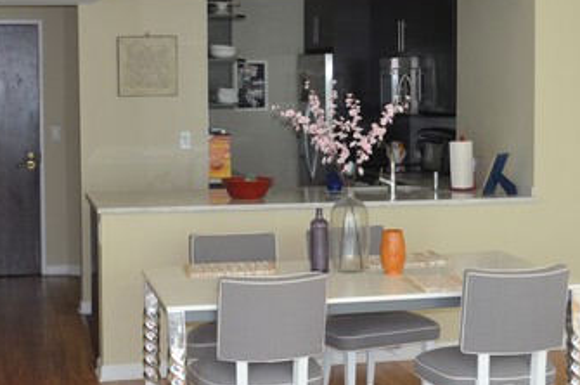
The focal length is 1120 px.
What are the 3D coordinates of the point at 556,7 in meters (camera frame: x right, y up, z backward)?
(1.48, 1.03, -6.36)

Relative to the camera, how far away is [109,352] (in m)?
5.92

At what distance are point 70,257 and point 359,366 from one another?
3.48 meters

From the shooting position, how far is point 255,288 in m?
4.21

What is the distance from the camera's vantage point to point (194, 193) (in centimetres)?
664

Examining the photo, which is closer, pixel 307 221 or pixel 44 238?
pixel 307 221

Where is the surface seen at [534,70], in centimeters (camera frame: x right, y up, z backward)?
(136, 68, -639)

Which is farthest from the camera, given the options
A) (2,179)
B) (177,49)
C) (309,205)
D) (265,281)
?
(2,179)

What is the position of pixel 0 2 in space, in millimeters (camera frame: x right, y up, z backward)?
(-1753, 1151, -6662)

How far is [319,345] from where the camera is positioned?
4.38m

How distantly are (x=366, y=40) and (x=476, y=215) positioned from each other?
2463 mm

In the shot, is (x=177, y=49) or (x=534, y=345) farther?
(x=177, y=49)

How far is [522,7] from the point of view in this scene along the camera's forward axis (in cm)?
647

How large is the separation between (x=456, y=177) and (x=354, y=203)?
1.94 metres

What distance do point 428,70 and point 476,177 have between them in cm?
117

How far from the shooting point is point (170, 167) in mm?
7271

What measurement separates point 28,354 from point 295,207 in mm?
1790

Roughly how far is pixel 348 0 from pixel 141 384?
3.72 meters

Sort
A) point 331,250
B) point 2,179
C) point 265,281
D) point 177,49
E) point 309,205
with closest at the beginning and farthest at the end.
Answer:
1. point 265,281
2. point 331,250
3. point 309,205
4. point 177,49
5. point 2,179

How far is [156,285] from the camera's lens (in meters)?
4.67

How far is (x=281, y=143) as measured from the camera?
9.18 meters

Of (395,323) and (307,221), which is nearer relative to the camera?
(395,323)

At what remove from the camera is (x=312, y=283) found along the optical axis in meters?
4.28
